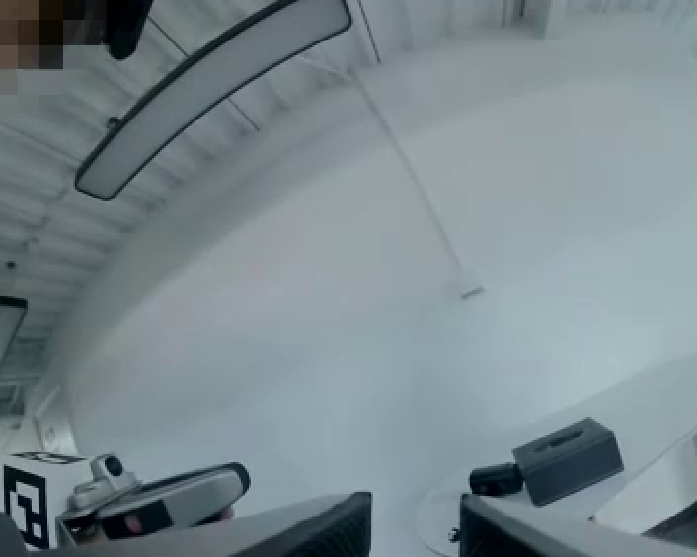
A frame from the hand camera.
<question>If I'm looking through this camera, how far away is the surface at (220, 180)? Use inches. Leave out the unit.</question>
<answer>64.1</answer>
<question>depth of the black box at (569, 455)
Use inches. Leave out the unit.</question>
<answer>15.3</answer>
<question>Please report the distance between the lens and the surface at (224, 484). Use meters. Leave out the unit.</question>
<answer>0.174</answer>
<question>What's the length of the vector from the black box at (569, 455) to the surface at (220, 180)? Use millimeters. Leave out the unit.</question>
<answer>1861</answer>
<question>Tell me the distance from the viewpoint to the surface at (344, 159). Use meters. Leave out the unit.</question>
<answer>1.368</answer>
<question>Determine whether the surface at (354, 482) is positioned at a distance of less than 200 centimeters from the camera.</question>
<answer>Yes.</answer>
